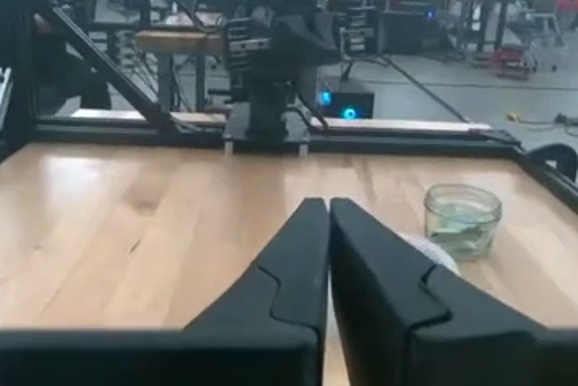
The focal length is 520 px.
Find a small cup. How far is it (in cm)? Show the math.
Position in the image: (463, 207)
Endpoints: (425, 222), (497, 222)
Apparent span = 497 - 425 = 72 px
Actual span ≈ 6.5 cm
Depth = focal length × actual span / apparent span = 520 × 6.5 / 72 = 46.9 cm
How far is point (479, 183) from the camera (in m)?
0.677
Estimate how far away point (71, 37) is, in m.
0.720
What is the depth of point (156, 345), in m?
0.034
